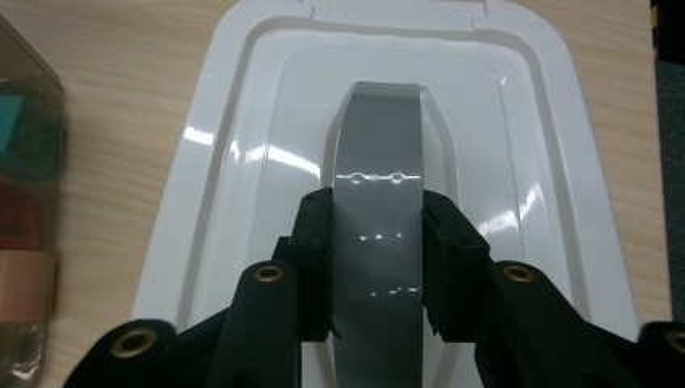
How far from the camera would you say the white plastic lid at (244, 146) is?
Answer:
Around 20.1 cm
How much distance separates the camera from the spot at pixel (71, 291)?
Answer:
Around 17.4 cm
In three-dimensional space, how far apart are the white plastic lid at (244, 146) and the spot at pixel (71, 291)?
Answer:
Around 11.3 cm
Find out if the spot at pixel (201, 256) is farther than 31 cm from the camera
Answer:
No
